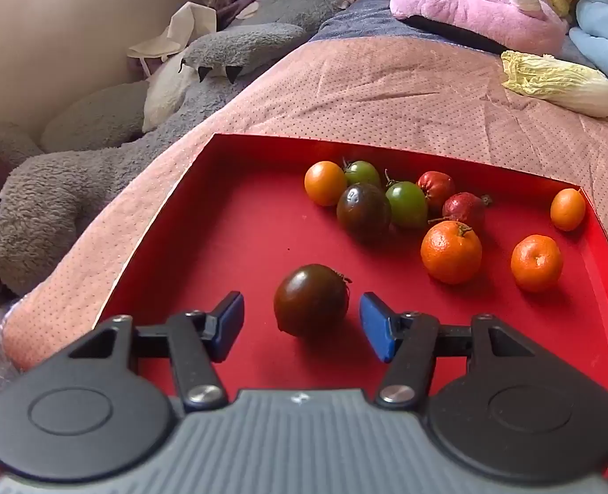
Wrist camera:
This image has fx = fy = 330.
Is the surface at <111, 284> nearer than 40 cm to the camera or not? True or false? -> true
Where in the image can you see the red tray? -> <217, 230>
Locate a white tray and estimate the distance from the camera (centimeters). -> I don't see any white tray in this image.
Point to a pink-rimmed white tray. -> There isn't a pink-rimmed white tray in this view.
